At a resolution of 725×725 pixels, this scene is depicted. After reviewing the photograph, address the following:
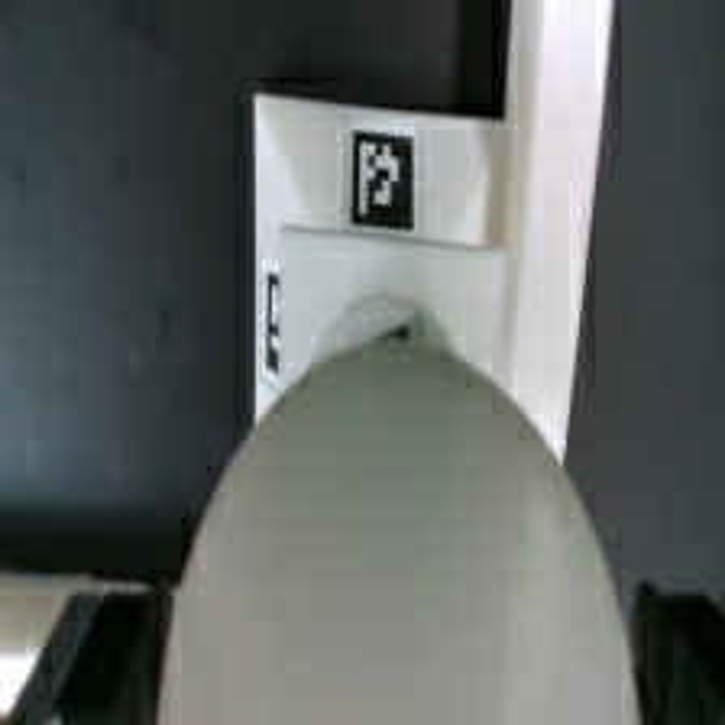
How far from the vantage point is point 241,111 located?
177mm

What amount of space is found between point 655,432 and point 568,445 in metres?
0.04

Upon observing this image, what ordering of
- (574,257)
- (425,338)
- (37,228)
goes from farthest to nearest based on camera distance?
(37,228) → (574,257) → (425,338)

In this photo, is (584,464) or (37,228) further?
(584,464)

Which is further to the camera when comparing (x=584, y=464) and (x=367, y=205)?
(x=584, y=464)

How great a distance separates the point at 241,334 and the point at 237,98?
4.8cm

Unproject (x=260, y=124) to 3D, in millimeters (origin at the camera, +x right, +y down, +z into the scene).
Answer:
(-35, -43, 168)

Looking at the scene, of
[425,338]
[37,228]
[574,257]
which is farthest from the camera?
[37,228]

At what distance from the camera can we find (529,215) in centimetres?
15.5

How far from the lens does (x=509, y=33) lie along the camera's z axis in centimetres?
17.4

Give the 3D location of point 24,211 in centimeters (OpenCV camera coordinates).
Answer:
(-12.1, -2.9, 18.1)

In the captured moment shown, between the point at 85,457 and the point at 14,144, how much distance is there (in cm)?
6.8

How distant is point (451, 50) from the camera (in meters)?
0.18

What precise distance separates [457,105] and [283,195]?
0.209 feet

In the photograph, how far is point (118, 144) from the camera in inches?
7.01

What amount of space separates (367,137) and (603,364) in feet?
0.34

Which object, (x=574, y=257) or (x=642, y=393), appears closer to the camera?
(x=574, y=257)

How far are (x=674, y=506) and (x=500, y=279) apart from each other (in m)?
0.13

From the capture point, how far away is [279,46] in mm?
174

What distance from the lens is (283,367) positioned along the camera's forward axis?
0.13 meters

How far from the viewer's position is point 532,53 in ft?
0.50

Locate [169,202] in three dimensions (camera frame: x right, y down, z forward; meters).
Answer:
(-0.070, -0.031, 0.182)

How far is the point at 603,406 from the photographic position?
0.20 m
